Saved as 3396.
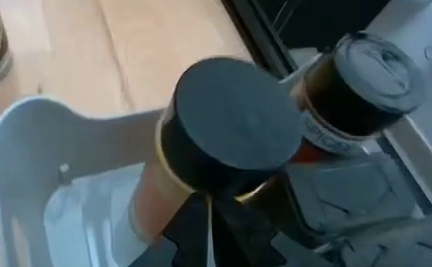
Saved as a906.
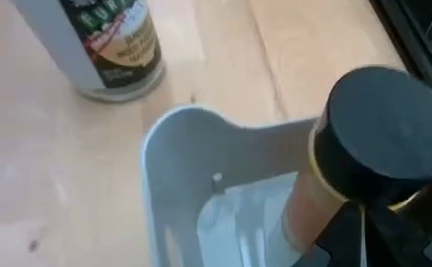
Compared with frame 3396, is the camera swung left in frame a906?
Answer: yes
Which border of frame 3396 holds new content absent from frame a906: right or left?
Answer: right
